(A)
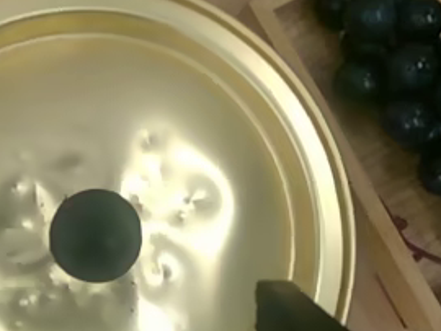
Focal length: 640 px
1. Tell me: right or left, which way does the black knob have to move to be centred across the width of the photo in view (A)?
right
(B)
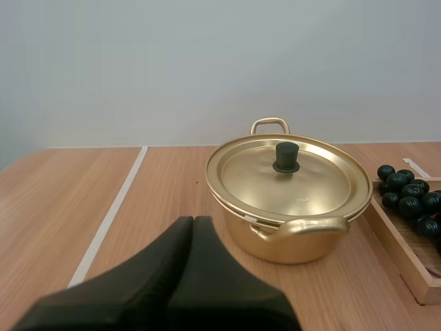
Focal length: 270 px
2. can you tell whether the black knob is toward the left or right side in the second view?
right
